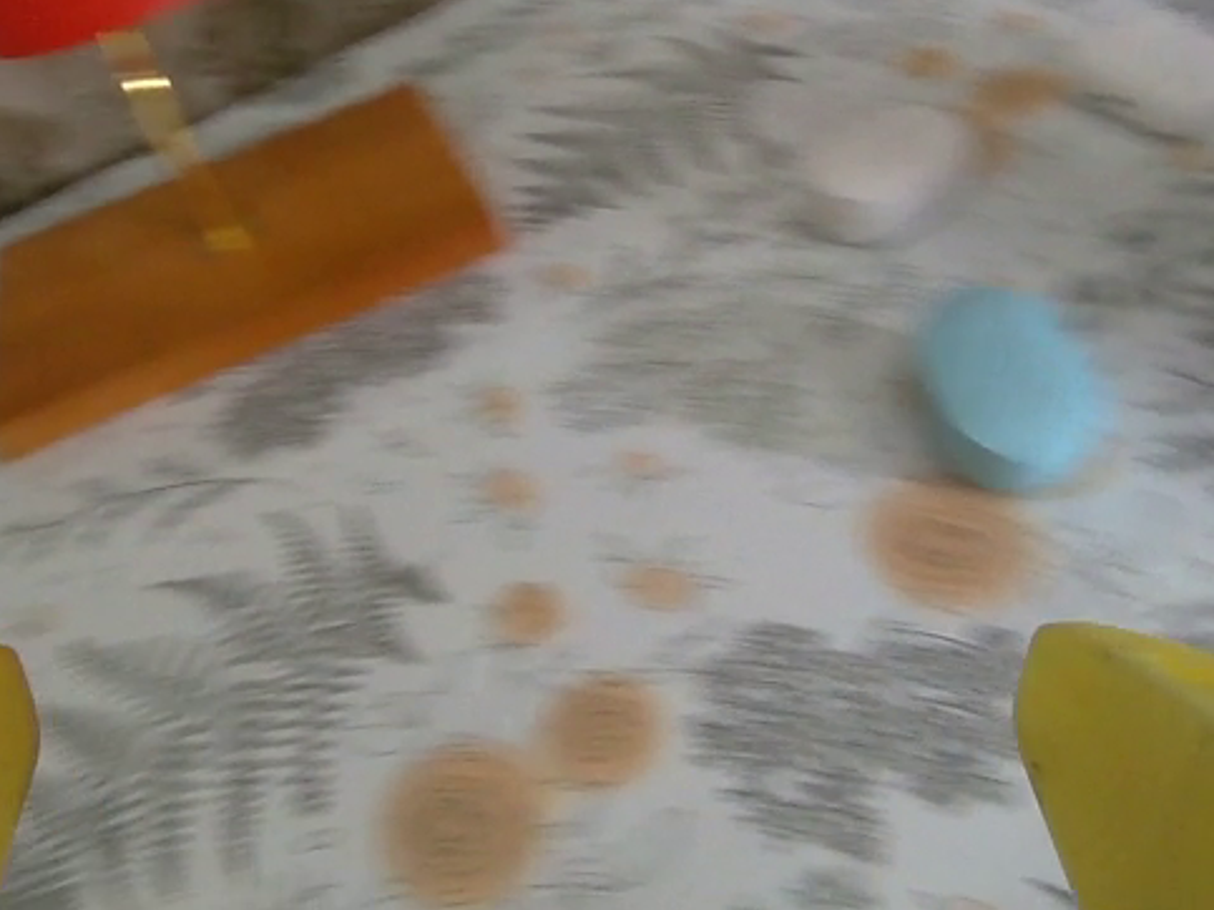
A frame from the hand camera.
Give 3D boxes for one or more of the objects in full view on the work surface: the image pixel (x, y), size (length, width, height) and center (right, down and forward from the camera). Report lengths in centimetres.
light blue oval object: [1016, 403], [5.2, 4.9, 2.8], [11.0, -1.5, 28.5] cm

